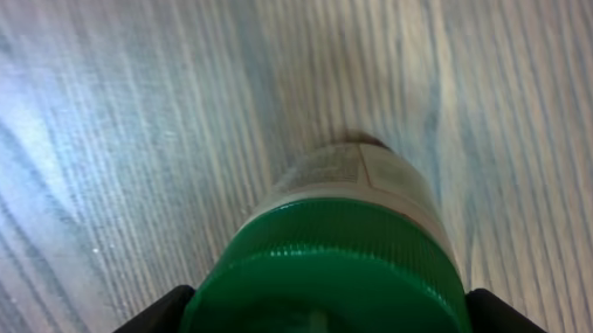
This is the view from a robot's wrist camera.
Depth to the green cap, please. Answer in a sentence. -> I'd estimate 6.9 cm.
what sideways move puts the gripper in line with the green cap? Tell me briefly. -> 0.1 cm left to line up with the green cap.
